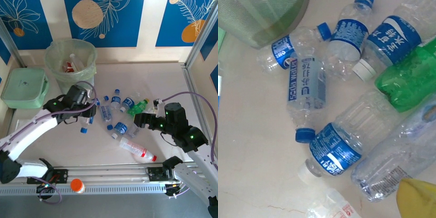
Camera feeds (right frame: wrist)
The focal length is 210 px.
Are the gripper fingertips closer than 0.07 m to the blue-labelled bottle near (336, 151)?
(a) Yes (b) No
(b)
